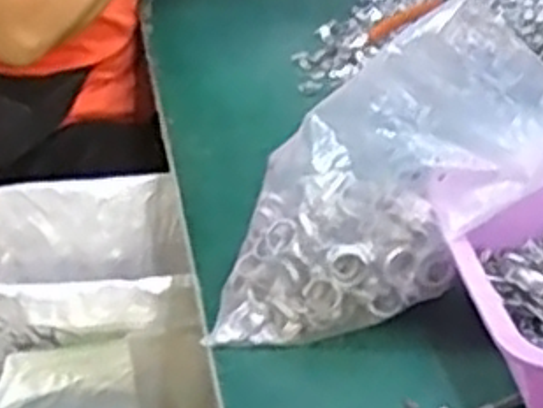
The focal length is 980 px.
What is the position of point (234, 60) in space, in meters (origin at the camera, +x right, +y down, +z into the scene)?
(-0.038, -0.152, 1.046)

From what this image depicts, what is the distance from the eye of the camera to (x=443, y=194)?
0.598 m

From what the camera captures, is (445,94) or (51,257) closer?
(445,94)

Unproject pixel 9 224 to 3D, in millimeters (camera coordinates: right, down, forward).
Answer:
(-241, 18, 948)

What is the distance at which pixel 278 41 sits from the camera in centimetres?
110.2

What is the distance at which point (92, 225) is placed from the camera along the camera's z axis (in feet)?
3.054

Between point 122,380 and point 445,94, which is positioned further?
point 122,380

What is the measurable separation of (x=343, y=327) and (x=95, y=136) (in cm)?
57.6

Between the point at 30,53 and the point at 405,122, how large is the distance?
1.596 ft

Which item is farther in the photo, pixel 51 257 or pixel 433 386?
pixel 51 257

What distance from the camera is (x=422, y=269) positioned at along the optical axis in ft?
1.990

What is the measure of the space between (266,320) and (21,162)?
0.526 metres

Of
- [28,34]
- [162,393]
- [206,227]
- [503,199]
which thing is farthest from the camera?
[28,34]

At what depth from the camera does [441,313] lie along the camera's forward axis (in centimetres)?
63.7

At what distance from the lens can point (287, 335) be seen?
62.2 cm

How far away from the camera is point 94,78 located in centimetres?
112.6

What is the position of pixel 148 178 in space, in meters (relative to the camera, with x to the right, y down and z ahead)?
(-0.112, -0.024, 0.925)

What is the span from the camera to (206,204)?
78.6 cm

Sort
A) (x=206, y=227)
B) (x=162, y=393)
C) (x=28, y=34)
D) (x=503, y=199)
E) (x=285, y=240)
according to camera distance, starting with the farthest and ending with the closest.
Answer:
(x=28, y=34) > (x=162, y=393) > (x=206, y=227) > (x=285, y=240) > (x=503, y=199)

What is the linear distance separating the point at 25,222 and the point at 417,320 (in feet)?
1.504

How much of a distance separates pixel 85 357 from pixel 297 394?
0.285m

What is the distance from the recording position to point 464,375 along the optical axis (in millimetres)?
596
